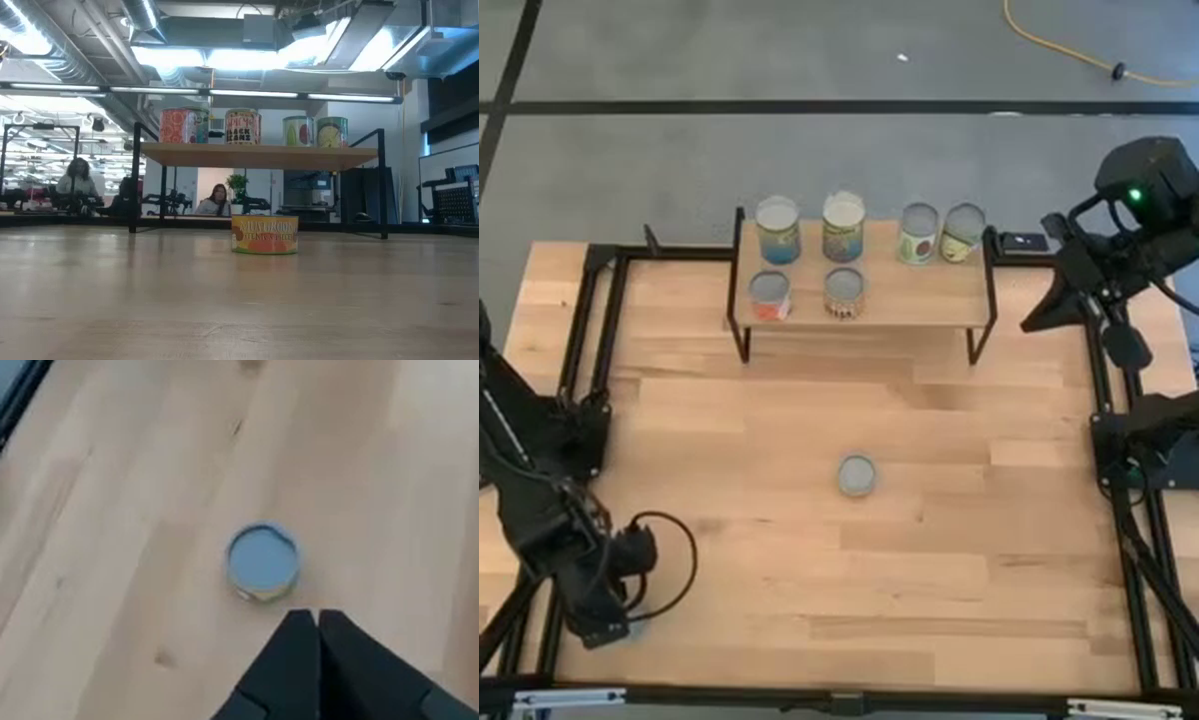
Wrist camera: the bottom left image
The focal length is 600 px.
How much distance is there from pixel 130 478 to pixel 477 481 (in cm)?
34.3

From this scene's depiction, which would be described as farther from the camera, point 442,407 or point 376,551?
point 442,407

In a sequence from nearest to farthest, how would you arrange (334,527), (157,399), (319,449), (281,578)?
(281,578) < (334,527) < (319,449) < (157,399)

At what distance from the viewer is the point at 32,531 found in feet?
1.91

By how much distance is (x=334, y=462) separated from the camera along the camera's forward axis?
0.59m

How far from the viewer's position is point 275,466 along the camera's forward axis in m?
0.60

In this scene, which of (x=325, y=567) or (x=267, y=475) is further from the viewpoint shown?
(x=267, y=475)

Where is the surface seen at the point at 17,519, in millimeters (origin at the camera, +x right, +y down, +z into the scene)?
(-217, -20, 589)

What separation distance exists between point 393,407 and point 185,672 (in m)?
0.35

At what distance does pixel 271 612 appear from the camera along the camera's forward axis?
0.53m

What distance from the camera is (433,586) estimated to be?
1.730 ft

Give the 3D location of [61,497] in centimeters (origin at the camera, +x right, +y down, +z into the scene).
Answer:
(-17.7, -4.2, 59.7)

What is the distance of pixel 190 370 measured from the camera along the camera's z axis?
0.66 metres

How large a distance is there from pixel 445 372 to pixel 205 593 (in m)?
0.35

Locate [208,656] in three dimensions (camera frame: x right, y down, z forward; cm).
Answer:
(-2.6, 10.0, 51.3)

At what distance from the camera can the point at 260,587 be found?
51.1 cm

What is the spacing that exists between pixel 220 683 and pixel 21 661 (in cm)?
17.6

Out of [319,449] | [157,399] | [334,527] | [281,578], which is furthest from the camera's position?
[157,399]

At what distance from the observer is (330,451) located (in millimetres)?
600

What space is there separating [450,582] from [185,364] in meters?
0.37

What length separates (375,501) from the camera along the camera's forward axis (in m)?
0.57

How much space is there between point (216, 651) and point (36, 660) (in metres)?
0.16
